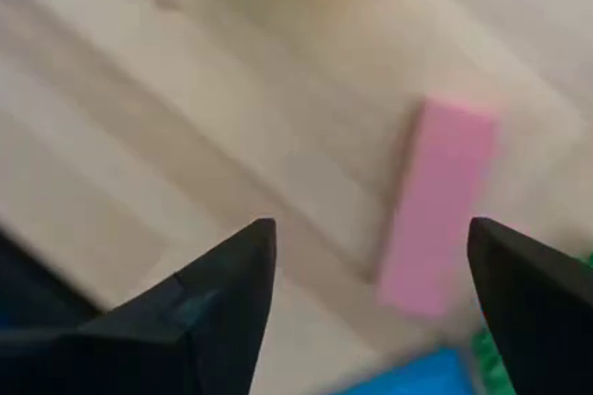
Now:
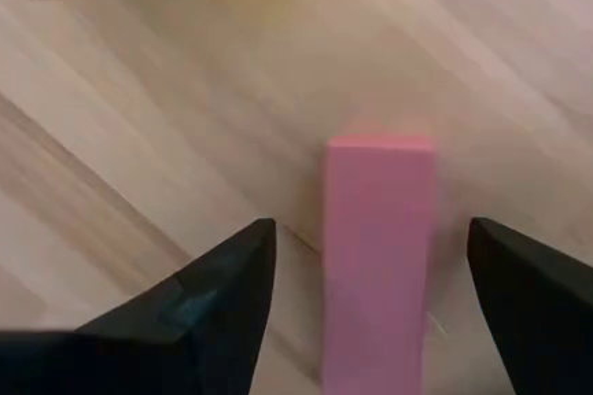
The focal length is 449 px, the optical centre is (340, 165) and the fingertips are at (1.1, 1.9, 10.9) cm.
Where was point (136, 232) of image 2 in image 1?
[245, 185]
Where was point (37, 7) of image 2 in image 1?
[167, 18]
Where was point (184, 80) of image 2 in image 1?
[285, 69]
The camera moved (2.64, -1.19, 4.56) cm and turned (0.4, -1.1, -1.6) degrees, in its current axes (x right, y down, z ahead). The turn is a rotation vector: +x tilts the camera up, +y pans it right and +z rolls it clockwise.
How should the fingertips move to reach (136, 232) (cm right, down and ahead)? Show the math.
Match in image 1: (245, 185)
Lens distortion: small
Without the rotation = (245, 185) rotated by (-0.4, 1.1, 1.6) degrees = (253, 186)
Shift in x = 253 - 136 = 117 px
Pixels from centre = 253 - 340 = -87 px
Depth = (focal length · move right - pixels from centre · move ahead) / shift = (449 · 2.64 - (-87) · 4.56) / 117 = (1185.36 - (-396.72)) / 117 = 1582.08 / 117 = 13.5 cm
Right of the camera = (x - centre x) · depth / focal length = (136 - 340) · 13.5 / 449 = -6.1 cm
Down from the camera = (y - centre y) · depth / focal length = (232 - 165) · 13.5 / 449 = 2.0 cm
Offset = (right, down, depth) - fingertips = (-6.1, 2.0, 13.5) - (1.1, 1.9, 10.9) = (-7.2, 0.1, 2.6) cm
Would the fingertips close on that exact spot? no
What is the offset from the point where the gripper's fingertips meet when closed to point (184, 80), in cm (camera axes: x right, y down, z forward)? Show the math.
Match in image 1: (285, 69)
Lens distortion: small
Without the rotation = (285, 69) rotated by (-0.4, 1.1, 1.6) degrees = (296, 71)
Shift in x = 296 - 184 = 112 px
Pixels from centre = 296 - 340 = -44 px
Depth = (focal length · move right - pixels from centre · move ahead) / shift = (449 · 2.64 - (-44) · 4.56) / 112 = (1185.36 - (-200.64)) / 112 = 1386 / 112 = 12.4 cm
Right of the camera = (x - centre x) · depth / focal length = (184 - 340) · 12.4 / 449 = -4.3 cm
Down from the camera = (y - centre y) · depth / focal length = (80 - 165) · 12.4 / 449 = -2.3 cm
Offset = (right, down, depth) - fingertips = (-4.3, -2.3, 12.4) - (1.1, 1.9, 10.9) = (-5.4, -4.2, 1.5) cm
Would the fingertips close on that exact spot? no
